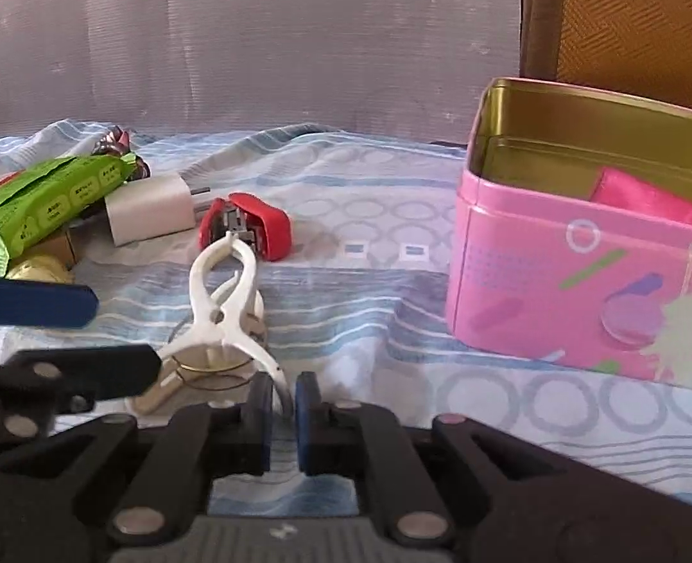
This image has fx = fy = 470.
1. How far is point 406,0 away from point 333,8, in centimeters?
Around 7.0cm.
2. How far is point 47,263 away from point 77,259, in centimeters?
Around 4.0cm.
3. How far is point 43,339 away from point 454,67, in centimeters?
Around 40.2cm.
